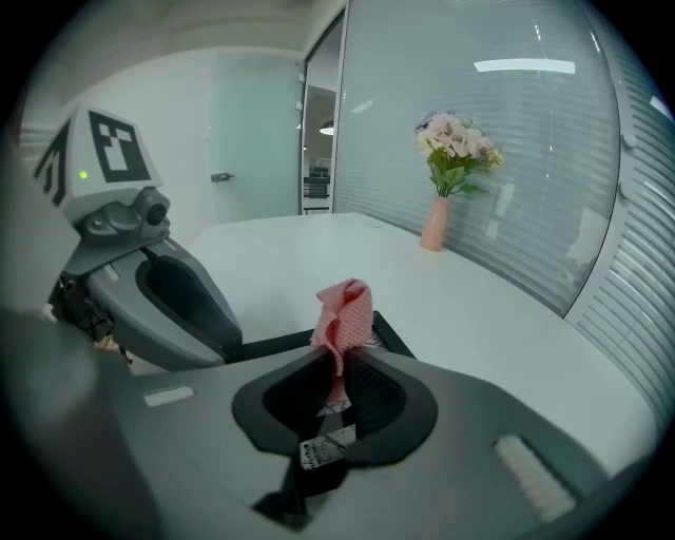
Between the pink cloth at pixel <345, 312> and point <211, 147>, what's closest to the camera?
the pink cloth at pixel <345, 312>
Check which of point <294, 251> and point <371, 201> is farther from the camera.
point <371, 201>
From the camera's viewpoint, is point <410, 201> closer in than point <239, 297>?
no
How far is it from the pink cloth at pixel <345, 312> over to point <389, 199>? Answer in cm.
about 55.8 cm
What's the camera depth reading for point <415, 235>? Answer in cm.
about 44.8 cm
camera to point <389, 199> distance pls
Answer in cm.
about 55.4 cm
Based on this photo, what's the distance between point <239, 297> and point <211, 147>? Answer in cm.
about 178.1 cm
